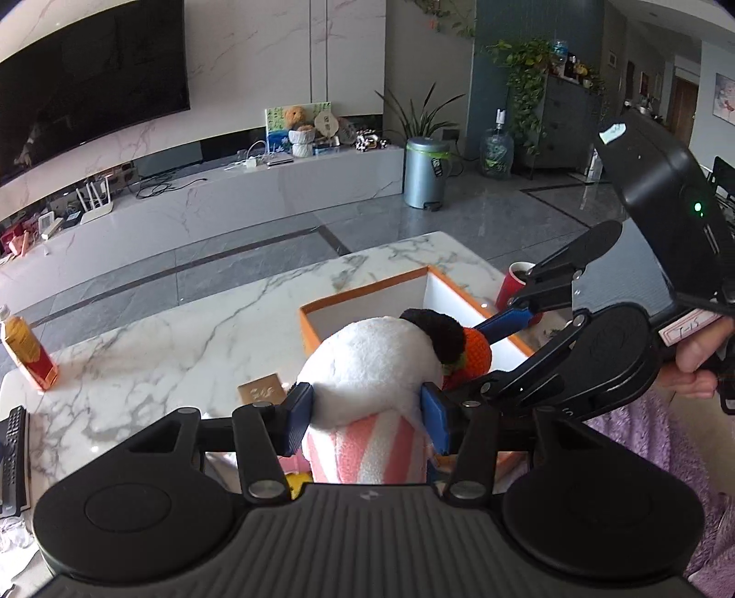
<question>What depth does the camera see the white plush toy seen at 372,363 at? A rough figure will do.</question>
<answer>14 centimetres</answer>
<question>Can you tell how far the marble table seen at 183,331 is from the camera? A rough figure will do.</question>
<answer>56 centimetres</answer>
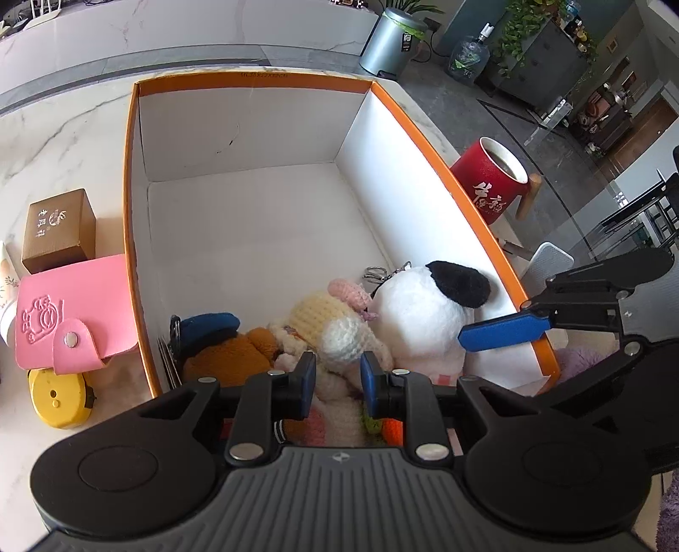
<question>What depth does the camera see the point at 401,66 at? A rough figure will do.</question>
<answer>140 centimetres</answer>
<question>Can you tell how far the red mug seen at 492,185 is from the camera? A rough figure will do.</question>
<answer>33 centimetres</answer>
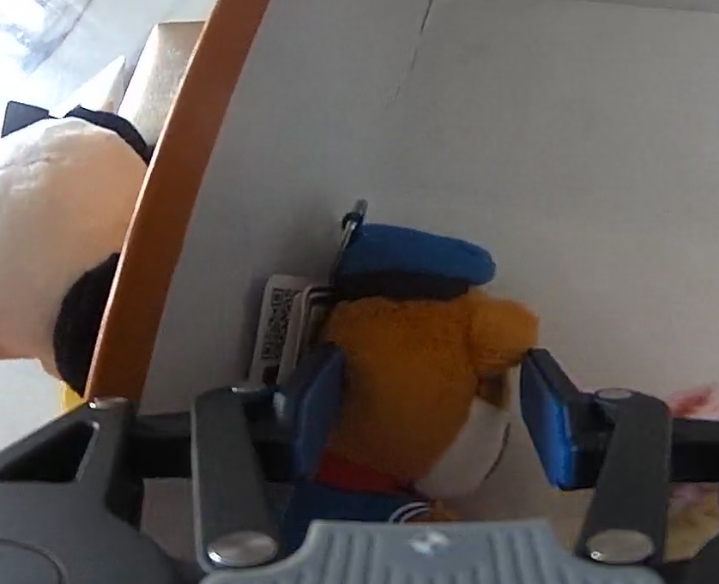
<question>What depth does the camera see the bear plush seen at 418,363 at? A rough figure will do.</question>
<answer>16 centimetres</answer>
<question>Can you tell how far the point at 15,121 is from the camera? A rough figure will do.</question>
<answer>25 centimetres</answer>
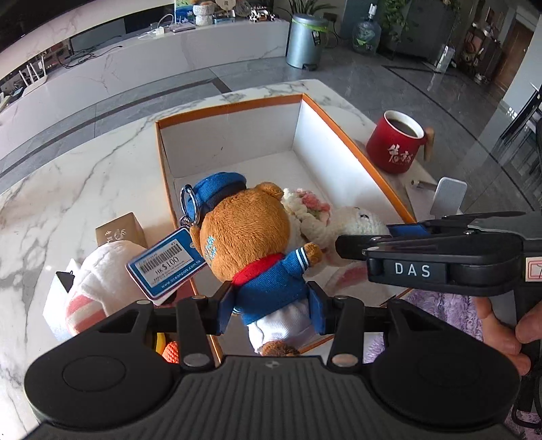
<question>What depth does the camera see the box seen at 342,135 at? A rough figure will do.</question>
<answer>29 centimetres</answer>
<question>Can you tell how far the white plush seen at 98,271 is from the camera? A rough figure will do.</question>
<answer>17 centimetres</answer>
